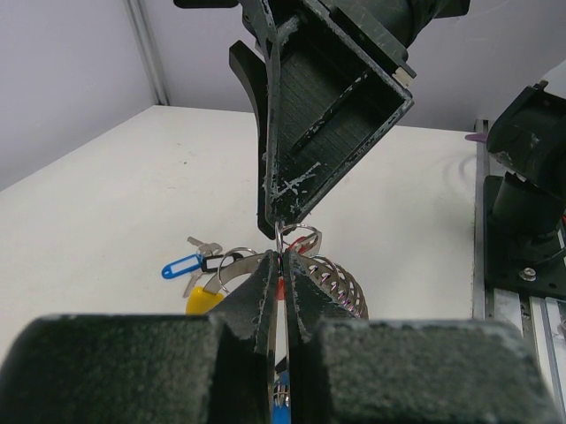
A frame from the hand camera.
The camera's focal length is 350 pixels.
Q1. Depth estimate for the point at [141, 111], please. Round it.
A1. About 84 centimeters

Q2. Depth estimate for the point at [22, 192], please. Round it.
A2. About 56 centimeters

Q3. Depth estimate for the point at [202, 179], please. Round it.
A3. About 54 centimeters

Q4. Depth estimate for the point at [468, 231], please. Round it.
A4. About 40 centimeters

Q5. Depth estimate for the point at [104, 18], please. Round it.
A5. About 71 centimeters

